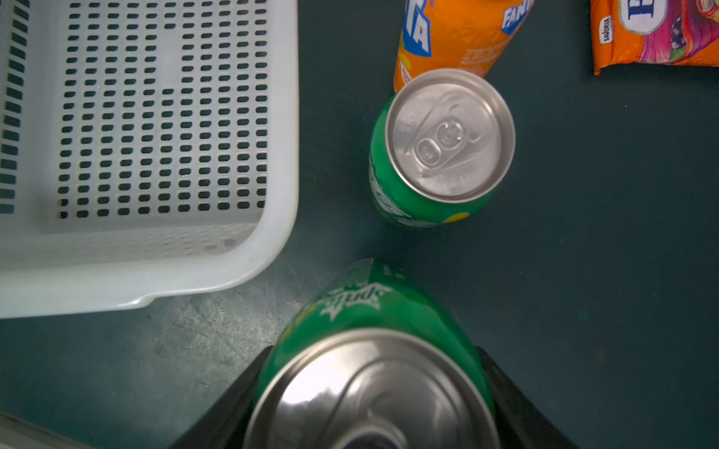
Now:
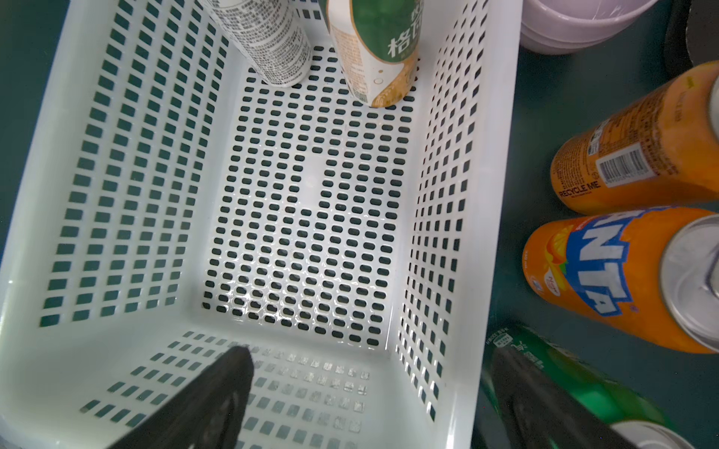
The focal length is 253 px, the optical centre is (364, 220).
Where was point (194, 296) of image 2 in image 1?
[44, 206]
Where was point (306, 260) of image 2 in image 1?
[176, 140]
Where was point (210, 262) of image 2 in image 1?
[60, 166]
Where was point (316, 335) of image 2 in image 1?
[199, 212]
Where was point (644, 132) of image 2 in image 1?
out of view
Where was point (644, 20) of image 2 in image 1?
out of view
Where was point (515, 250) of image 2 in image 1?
[388, 88]
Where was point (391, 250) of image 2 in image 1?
[268, 112]
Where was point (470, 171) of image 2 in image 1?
out of view
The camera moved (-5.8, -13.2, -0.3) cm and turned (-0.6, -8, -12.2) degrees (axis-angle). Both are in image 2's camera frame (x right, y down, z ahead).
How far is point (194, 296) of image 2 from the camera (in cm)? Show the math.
Match in image 1: (44, 206)
Lens distortion: small
With the camera's turn undone = (44, 206) rotated by (0.6, 8, 12.2) degrees = (130, 151)
Parallax in y = 151 − 296 = -145 px
Pixels from centre = 151 − 220 = -69 px
Depth = (focal length × move down − pixels from centre × move ahead) / parallax = (253 × (-13.2) − (-69) × (-0.3)) / (-145) = (-3339.6 − 20.7) / (-145) = -3360.3 / (-145) = 23.2 cm
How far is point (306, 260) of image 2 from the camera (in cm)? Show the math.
Match in image 1: (176, 140)
Lens distortion: small
With the camera's turn undone = (176, 140) rotated by (0.6, 8, 12.2) degrees = (244, 112)
Parallax in y = 112 − 260 = -148 px
Pixels from centre = 112 − 220 = -108 px
Depth = (focal length × move down − pixels from centre × move ahead) / parallax = (253 × (-13.2) − (-108) × (-0.3)) / (-148) = (-3339.6 − 32.4) / (-148) = -3372 / (-148) = 22.8 cm
